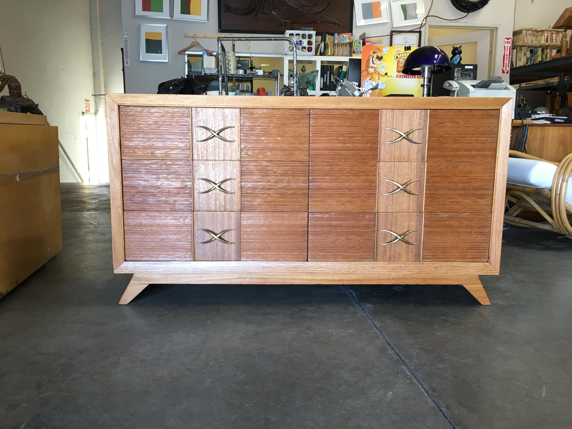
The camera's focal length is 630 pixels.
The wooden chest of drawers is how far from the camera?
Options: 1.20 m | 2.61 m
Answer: 2.61 m
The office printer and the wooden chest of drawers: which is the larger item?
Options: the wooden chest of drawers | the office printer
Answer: the wooden chest of drawers
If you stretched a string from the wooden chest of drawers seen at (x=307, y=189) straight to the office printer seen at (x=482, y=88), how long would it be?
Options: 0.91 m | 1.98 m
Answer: 1.98 m
